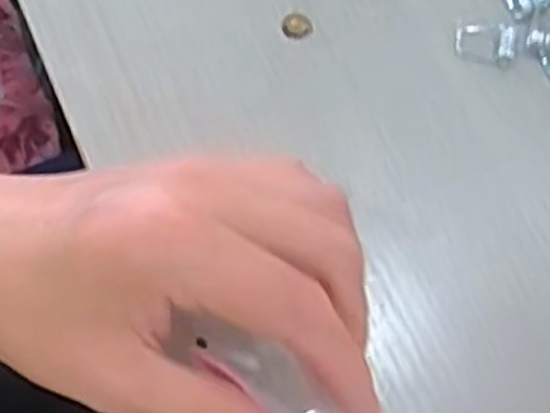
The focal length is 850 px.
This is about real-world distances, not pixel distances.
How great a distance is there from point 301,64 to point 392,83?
35mm

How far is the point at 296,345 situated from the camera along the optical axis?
0.726ft

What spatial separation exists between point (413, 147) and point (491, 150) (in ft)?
0.10

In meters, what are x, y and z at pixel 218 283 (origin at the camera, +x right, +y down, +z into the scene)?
(-0.014, 0.019, 0.213)

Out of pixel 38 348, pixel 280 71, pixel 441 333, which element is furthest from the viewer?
pixel 280 71

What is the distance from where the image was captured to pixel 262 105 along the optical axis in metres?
0.32

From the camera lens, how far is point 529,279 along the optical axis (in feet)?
1.00

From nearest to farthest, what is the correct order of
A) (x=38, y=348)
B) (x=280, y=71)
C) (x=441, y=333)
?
1. (x=38, y=348)
2. (x=441, y=333)
3. (x=280, y=71)

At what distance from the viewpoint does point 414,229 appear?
306 millimetres

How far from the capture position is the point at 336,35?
33.2cm

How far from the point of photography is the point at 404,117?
1.051ft

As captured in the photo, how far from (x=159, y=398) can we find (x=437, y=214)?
130mm

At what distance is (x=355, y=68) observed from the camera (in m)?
0.33

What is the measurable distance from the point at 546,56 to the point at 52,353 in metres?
0.21

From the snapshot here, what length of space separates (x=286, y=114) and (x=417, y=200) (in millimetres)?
58

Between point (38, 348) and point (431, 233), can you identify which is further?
point (431, 233)

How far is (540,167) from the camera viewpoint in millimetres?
319

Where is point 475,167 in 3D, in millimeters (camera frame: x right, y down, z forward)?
(73, -15, 317)

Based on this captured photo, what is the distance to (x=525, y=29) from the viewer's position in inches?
13.08

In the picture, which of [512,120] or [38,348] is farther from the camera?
[512,120]

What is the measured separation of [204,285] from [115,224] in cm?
2.8

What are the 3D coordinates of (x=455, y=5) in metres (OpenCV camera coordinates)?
(0.071, -0.079, 0.336)

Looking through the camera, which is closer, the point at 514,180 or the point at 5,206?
the point at 5,206
